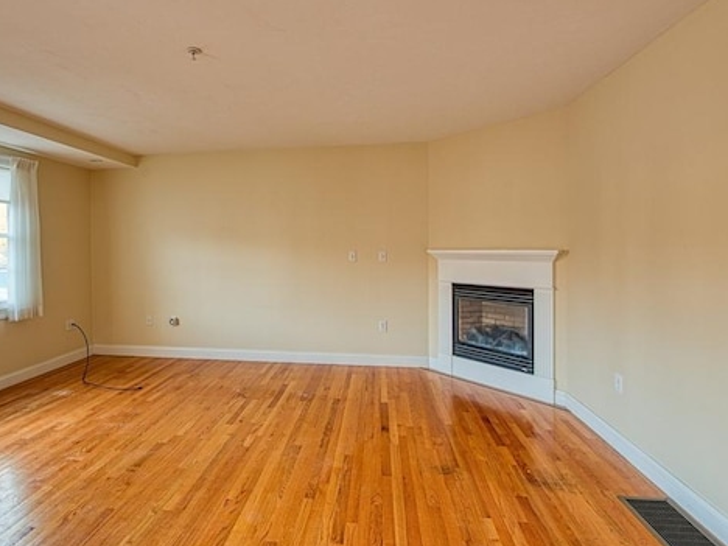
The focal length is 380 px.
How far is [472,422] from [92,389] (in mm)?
3509

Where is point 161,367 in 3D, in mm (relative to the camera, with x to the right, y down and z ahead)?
(-2322, 1063, 4320)

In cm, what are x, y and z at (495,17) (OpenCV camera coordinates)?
(65, -129, 189)

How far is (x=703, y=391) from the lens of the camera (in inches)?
80.0

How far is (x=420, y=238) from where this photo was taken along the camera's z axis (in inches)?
171

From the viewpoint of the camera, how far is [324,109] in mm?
3119

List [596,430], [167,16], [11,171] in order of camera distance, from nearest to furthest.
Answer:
[167,16] → [596,430] → [11,171]

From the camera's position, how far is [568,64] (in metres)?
2.46

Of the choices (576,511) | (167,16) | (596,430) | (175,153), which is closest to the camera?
(167,16)

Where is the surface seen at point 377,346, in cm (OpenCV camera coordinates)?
(13, 82, 447)

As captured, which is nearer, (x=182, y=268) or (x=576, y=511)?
(x=576, y=511)

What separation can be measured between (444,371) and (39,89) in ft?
14.1

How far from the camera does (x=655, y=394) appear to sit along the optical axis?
2.37 m

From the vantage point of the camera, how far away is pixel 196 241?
460 cm

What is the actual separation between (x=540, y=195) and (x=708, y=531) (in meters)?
2.41

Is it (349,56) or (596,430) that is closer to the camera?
(349,56)

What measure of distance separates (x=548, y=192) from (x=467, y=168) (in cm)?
84

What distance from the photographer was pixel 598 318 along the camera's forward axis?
2924 mm

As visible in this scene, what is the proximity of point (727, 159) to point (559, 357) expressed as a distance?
2036 mm

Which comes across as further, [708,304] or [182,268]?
[182,268]

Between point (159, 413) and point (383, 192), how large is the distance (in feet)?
10.0

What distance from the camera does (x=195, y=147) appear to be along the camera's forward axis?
4.21 meters

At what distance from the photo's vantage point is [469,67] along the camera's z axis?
2437 mm
